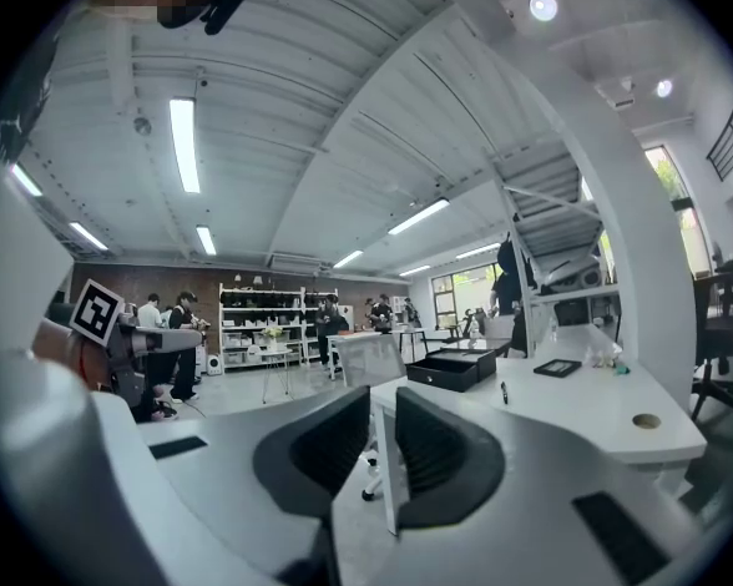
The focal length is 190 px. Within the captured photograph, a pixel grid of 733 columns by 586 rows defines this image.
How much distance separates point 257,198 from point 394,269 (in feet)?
12.829

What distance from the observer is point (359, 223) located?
3665 millimetres

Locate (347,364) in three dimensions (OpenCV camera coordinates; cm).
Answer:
(-11.8, 42.5, 107.1)

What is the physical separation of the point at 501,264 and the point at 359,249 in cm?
362.6

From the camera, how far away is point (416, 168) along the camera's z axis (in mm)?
2244

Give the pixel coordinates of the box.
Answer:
(455, 368)

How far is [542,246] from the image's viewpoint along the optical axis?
1.109 meters

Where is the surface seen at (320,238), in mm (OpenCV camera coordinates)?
(-1048, -1237, 4166)

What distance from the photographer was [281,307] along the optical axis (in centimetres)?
459.8

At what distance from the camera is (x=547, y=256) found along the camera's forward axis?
131.2cm

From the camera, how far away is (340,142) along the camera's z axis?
5.979 feet

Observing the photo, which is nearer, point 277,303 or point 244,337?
point 244,337

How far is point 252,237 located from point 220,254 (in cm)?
136.0

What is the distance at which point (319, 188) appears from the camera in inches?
102.08

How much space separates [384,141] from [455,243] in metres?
3.411

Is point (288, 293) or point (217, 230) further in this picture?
point (288, 293)

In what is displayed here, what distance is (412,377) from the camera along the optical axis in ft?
2.145

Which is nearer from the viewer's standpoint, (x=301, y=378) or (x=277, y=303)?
(x=301, y=378)
